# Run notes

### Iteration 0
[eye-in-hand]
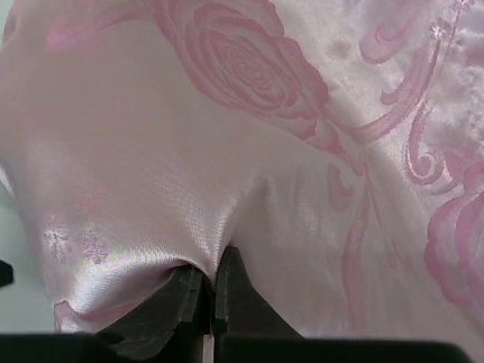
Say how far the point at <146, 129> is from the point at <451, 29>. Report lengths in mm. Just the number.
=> 216
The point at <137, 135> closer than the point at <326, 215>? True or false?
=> true
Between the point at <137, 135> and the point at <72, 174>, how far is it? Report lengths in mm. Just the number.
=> 27
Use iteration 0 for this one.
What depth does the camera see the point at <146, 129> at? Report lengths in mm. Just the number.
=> 162

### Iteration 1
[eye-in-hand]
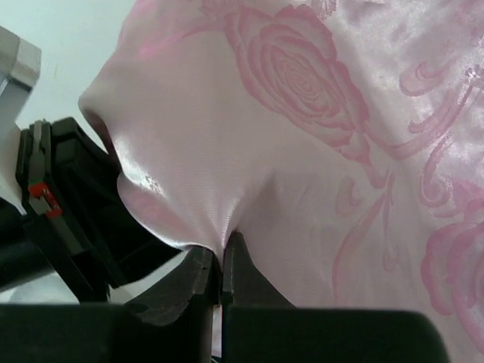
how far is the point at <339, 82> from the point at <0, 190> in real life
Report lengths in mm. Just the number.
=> 220
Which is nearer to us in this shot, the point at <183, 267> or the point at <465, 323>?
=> point at <183, 267>
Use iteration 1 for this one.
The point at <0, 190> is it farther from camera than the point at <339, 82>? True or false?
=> false
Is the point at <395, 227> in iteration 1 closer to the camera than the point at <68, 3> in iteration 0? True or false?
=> false
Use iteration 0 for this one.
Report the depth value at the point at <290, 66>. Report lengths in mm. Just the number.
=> 276
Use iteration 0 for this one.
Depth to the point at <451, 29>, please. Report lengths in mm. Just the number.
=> 279
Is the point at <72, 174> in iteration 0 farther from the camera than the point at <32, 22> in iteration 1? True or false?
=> false
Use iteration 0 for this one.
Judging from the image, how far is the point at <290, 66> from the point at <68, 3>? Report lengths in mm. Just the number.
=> 131
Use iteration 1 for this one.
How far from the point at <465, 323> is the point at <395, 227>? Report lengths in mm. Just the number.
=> 86
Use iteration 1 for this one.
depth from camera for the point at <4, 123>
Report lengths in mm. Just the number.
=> 139
